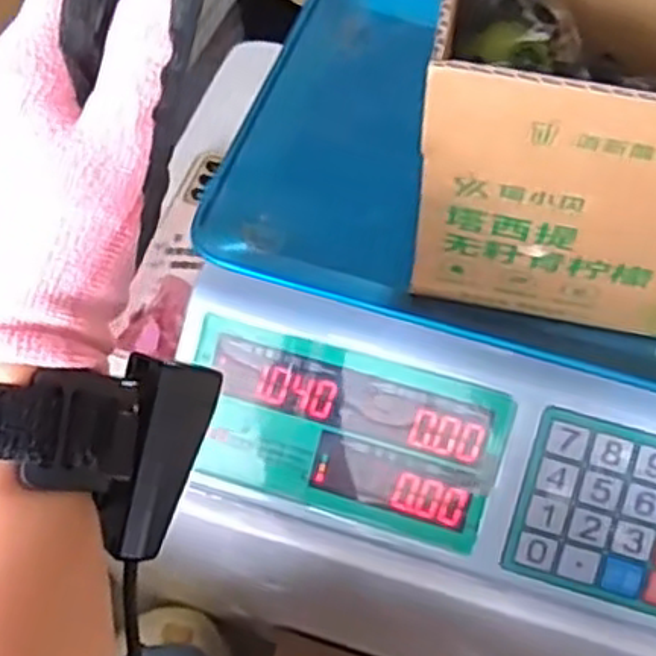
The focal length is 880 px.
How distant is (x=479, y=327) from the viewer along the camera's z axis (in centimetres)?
44.2

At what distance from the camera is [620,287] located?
1.265 ft

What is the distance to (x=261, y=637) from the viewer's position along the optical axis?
0.691 metres

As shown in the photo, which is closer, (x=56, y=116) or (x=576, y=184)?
(x=56, y=116)

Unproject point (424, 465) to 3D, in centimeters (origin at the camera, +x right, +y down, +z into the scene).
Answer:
(5.0, 7.1, 45.6)

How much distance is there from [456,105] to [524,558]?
0.821 feet

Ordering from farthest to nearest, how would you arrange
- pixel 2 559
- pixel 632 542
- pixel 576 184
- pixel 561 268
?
pixel 632 542
pixel 561 268
pixel 576 184
pixel 2 559

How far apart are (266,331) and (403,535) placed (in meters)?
0.129

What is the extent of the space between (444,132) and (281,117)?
0.199 meters

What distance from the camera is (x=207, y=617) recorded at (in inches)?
28.71

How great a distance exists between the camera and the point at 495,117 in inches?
11.82

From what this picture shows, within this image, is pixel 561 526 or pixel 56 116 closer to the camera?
pixel 56 116

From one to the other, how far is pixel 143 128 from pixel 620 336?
265 mm

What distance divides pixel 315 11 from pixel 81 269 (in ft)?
1.078

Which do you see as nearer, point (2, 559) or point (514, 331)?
point (2, 559)

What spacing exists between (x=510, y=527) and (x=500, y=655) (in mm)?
147

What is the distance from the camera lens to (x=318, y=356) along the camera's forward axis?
465 mm

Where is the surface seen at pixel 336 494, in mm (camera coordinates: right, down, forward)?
(5, 88, 469)

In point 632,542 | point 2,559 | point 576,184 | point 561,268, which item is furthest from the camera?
point 632,542

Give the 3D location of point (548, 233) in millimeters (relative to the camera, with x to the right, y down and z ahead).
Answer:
(91, -39, 359)

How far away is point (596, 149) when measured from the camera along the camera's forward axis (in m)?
0.302

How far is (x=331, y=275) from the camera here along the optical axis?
45.3cm

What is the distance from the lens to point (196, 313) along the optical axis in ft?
1.552
